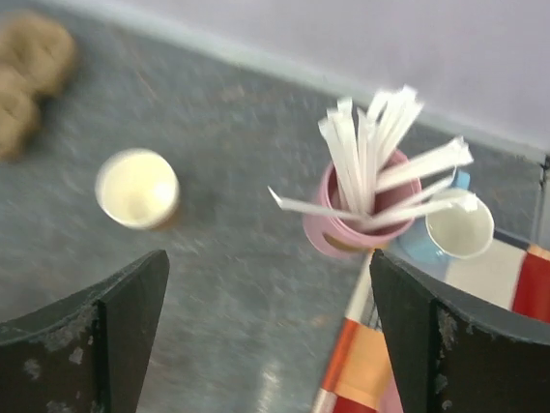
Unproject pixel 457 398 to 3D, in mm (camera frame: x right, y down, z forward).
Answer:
(40, 42, 82)

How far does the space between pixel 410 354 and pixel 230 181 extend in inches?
18.04

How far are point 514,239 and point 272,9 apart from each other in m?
0.475

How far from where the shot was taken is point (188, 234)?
0.524 m

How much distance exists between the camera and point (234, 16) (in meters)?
0.557

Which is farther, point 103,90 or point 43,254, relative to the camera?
point 103,90

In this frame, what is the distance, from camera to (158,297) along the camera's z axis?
5.42 inches

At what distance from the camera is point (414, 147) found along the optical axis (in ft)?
1.909

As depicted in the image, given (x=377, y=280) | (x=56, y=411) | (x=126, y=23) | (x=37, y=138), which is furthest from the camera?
(x=126, y=23)

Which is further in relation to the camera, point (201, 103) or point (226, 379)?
point (201, 103)

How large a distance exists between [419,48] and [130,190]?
16.41 inches

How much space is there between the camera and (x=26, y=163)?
1.758 ft

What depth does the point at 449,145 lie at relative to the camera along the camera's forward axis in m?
0.359

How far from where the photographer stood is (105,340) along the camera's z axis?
9.5 centimetres

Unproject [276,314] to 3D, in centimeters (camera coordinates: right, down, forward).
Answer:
(0.2, 14.4, 50.4)

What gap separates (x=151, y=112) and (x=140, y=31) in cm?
14.9

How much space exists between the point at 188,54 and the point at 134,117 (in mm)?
135

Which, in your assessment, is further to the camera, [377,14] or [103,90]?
[103,90]

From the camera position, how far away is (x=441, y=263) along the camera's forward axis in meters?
0.530

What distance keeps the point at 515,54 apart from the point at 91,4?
2.078 feet

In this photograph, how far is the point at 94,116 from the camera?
0.561 meters

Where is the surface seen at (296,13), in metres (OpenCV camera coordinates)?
(0.029, -0.264, 0.514)

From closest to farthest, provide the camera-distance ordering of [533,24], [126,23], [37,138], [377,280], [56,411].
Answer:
1. [56,411]
2. [377,280]
3. [533,24]
4. [37,138]
5. [126,23]
